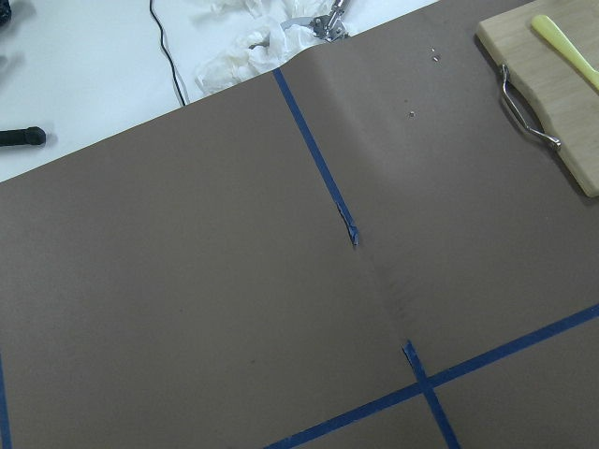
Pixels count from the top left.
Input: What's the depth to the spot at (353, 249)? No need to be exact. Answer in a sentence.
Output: The depth is 452 mm.
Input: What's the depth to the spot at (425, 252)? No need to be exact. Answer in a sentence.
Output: The depth is 441 mm.
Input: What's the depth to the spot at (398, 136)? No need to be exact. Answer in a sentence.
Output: The depth is 489 mm.
